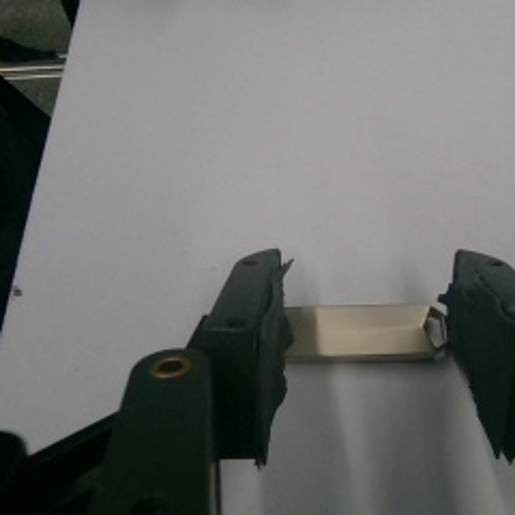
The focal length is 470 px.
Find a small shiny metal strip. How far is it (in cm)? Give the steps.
Position in the image: (361, 331)
Edges: (292, 333), (443, 333)
Size in pixels = 443 - 292 = 151 px
Physical size ≈ 3.0 cm
Distance = focal length × physical size / size in pixels = 470 × 3.0 / 151 = 9.3 cm
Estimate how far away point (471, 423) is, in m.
0.101
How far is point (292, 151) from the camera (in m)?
0.141
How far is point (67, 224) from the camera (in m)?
0.127
